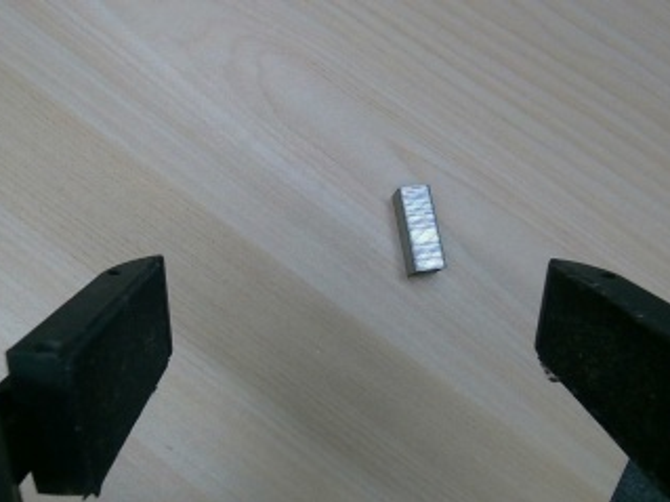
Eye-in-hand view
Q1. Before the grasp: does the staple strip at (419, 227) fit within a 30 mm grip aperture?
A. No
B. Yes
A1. B

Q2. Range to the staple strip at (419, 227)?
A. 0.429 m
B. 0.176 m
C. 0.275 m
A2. B

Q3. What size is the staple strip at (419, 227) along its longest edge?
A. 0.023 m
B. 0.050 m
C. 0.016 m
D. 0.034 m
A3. D

